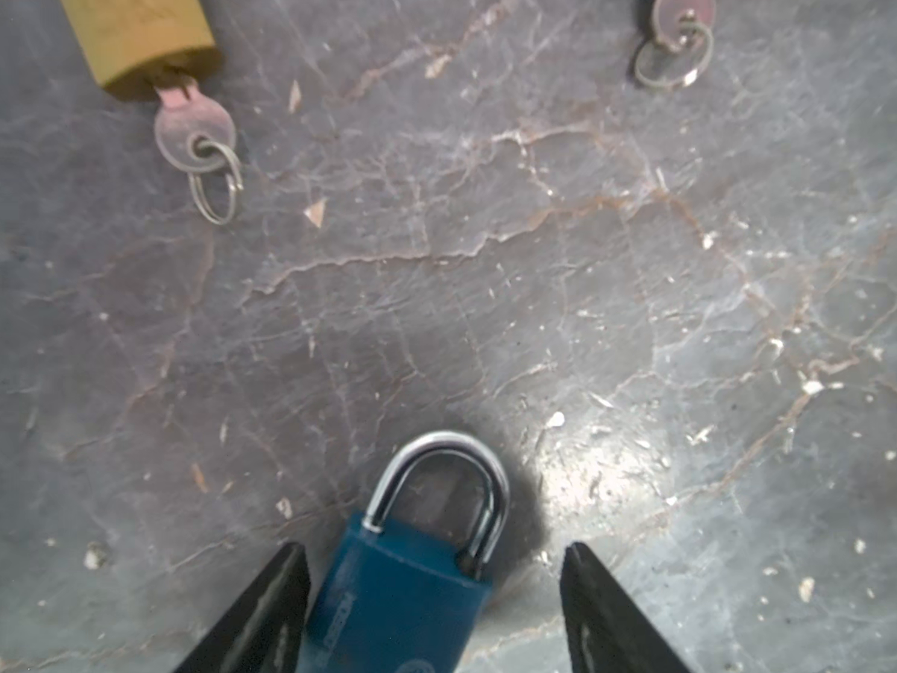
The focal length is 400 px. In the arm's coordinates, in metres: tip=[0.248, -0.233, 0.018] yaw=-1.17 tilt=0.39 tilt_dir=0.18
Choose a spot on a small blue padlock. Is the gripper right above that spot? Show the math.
Small blue padlock: at (402, 597)
Going straight down, the gripper lands at: (428, 571)
Offset right in the image: about -0.006 m
Offset up in the image: about -0.003 m
Image right, in the arm's axes = (cos(yaw), sin(yaw)) = (cos(-1.17), sin(-1.17)) = (0.390, -0.921)
Image up, in the arm's axes = (-sin(yaw), cos(yaw)) = (0.921, 0.390)
Move = offset right * image right + offset up * image up = -0.006 * (0.390, -0.921) + (-0.003) * (0.921, 0.390) = (-0.005, 0.004) m
New position = tip + move = (0.248, -0.233) + (-0.005, 0.004) = (0.243, -0.229) m
Distance to move = sqrt((-0.005)^2 + 0.004^2) = 0.006 m
Lined up (within 0.02 m)? 0.006 < 0.02, so yes
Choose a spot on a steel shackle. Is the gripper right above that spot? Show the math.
Steel shackle: at (458, 444)
Going straight down, the gripper lands at: (428, 571)
Offset right in the image: about 0.008 m
Offset up in the image: about 0.026 m
Image right, in the arm's axes = (cos(yaw), sin(yaw)) = (cos(-1.17), sin(-1.17)) = (0.390, -0.921)
Image up, in the arm's axes = (-sin(yaw), cos(yaw)) = (0.921, 0.390)
Move = offset right * image right + offset up * image up = 0.008 * (0.390, -0.921) + 0.026 * (0.921, 0.390) = (0.027, 0.003) m
New position = tip + move = (0.248, -0.233) + (0.027, 0.003) = (0.275, -0.230) m
Distance to move = sqrt(0.027^2 + 0.003^2) = 0.027 m
Lined up (within 0.02 m)? 0.027 >= 0.02, so no
